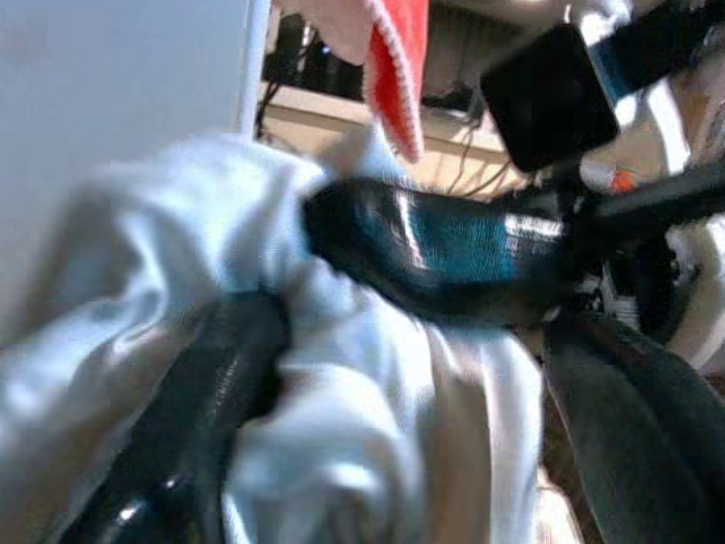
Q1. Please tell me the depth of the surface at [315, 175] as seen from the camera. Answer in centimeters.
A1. The depth is 11.4 cm.

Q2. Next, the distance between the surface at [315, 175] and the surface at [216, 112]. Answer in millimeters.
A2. It comes to 191 mm.

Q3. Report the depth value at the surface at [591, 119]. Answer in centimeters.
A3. I'd say 15.1 cm.

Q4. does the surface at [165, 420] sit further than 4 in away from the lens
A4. no

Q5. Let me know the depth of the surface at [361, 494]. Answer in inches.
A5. Its depth is about 3.0 in.

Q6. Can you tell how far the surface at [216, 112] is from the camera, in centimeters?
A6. It's 28.2 cm away.

